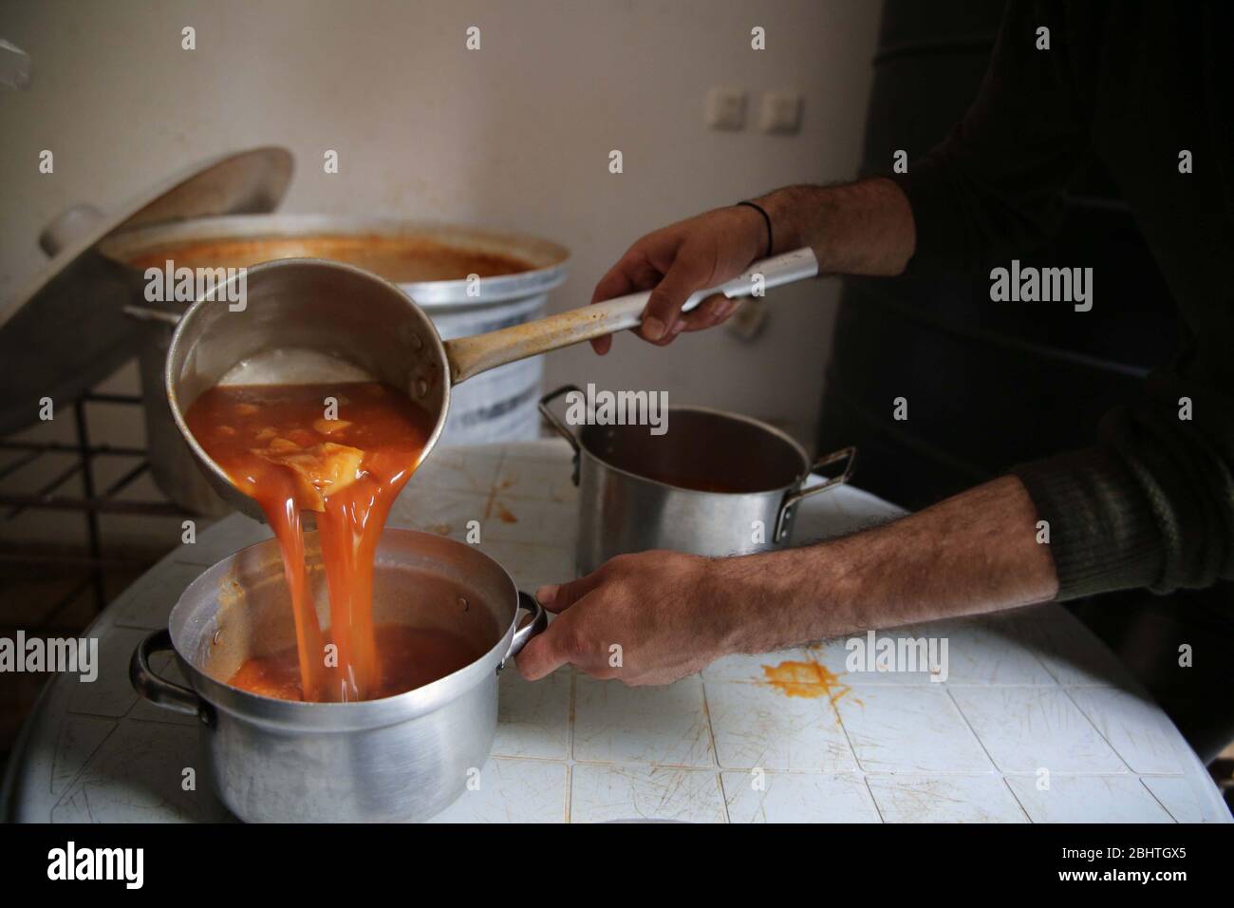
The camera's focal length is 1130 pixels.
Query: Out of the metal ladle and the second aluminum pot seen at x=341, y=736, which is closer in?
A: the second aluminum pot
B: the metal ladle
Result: A
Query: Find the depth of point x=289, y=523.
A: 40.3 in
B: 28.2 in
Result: B
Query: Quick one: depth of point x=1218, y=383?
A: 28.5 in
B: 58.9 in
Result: A
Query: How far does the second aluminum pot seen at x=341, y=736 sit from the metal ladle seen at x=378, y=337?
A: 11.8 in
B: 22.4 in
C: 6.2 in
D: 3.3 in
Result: A
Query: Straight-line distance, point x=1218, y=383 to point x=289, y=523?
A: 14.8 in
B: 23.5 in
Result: B
